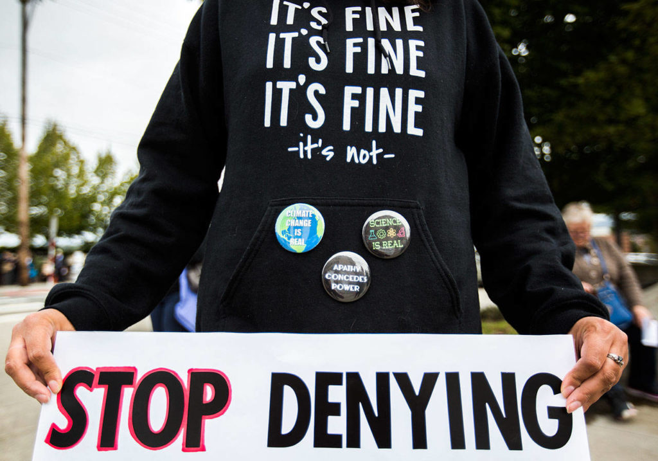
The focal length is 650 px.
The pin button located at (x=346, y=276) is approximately fifty-eight millimetres in width.
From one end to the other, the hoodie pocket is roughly two hundred sixty-two millimetres.
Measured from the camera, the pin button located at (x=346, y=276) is seven hundred forty-six millimetres away.
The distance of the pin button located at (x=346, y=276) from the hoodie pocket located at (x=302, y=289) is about fifty-three millimetres.
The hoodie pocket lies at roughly seven hundred fifty-two millimetres from the camera.
